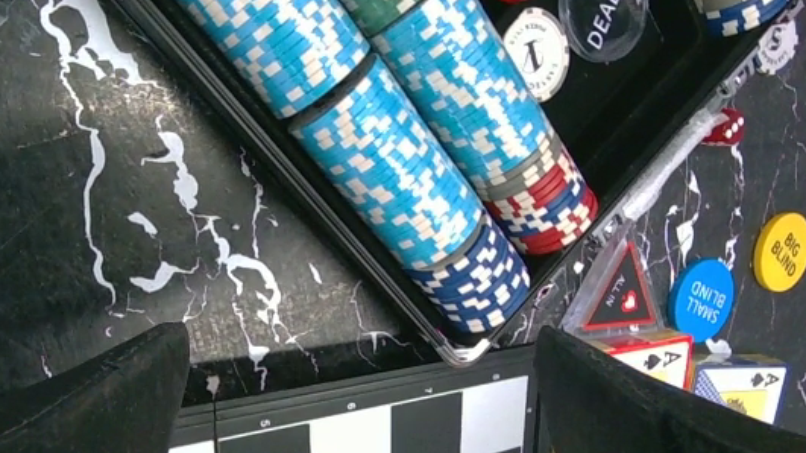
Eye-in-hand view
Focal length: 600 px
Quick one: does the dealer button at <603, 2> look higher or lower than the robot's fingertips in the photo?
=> Higher
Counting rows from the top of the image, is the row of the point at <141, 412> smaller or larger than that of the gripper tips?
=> Larger
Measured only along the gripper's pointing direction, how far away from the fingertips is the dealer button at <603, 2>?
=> 18.0 centimetres
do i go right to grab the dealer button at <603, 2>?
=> Yes
